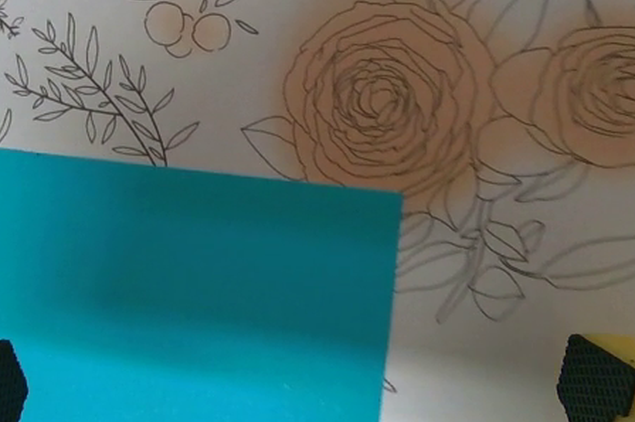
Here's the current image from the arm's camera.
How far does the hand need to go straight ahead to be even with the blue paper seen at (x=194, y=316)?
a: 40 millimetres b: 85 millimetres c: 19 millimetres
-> c
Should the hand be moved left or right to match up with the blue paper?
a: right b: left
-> b
